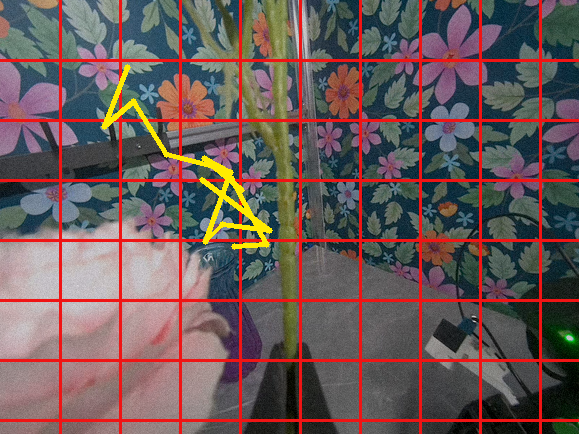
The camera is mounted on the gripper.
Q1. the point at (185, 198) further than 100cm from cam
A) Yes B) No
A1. B) No

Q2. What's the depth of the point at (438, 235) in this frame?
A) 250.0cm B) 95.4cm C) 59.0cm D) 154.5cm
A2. C) 59.0cm

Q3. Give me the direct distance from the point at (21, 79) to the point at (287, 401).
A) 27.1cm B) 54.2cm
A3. B) 54.2cm

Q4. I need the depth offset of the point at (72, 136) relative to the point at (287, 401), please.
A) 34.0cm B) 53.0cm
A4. A) 34.0cm

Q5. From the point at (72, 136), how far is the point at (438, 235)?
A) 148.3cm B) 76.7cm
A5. B) 76.7cm

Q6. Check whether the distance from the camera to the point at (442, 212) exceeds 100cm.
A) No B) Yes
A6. A) No

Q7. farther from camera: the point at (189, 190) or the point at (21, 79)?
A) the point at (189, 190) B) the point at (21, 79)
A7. A) the point at (189, 190)

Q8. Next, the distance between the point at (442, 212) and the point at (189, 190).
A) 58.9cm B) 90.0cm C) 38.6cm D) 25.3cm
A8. A) 58.9cm

